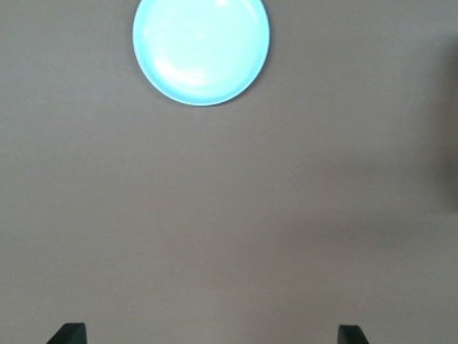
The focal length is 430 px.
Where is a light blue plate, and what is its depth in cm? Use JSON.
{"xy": [202, 23], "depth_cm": 58.3}
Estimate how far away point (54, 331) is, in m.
0.68
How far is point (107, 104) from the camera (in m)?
0.61
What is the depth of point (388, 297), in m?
0.65
